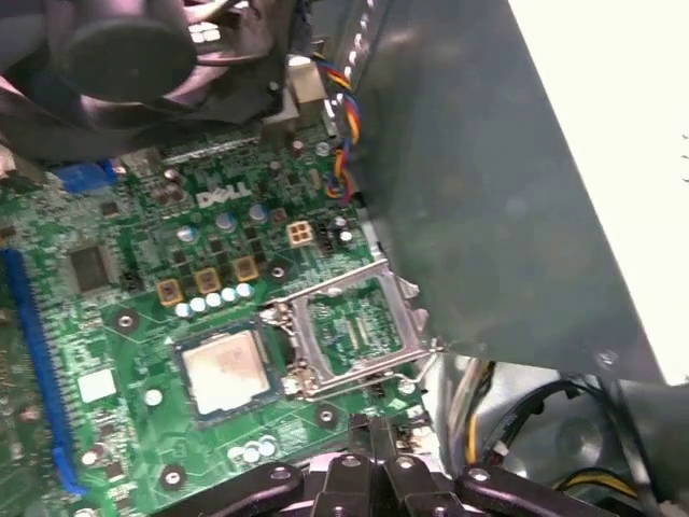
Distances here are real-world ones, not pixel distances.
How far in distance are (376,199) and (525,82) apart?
0.125 m

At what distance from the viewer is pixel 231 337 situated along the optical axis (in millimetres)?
201

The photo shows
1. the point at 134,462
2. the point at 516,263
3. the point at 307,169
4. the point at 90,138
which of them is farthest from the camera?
the point at 307,169

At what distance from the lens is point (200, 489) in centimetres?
19.6

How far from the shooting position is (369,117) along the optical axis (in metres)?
0.193

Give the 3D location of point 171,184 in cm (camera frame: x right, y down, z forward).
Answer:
(-8.3, -3.8, 20.4)

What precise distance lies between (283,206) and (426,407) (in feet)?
0.432

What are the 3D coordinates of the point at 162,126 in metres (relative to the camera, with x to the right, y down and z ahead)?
(-0.071, -0.053, 0.164)

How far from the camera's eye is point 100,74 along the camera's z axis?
0.385 ft

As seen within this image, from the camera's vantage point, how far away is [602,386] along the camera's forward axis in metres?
0.245

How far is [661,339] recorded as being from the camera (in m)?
0.086

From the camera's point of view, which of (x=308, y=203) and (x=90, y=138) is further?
(x=308, y=203)

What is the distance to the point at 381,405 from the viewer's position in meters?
0.215

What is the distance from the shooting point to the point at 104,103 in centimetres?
15.0

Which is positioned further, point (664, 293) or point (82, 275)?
point (82, 275)

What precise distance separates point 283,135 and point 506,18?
13.5cm

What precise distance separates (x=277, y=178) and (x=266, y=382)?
4.06 inches

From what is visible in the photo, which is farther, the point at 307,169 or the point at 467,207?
the point at 307,169

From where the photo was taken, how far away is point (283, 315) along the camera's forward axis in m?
0.211

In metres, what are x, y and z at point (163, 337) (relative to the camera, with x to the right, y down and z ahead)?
(-0.086, 0.035, 0.202)

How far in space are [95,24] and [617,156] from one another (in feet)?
0.414

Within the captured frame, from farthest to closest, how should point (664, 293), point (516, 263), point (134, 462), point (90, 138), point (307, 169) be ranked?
point (307, 169) > point (134, 462) > point (90, 138) > point (516, 263) > point (664, 293)

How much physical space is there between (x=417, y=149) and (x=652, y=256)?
8.9 centimetres
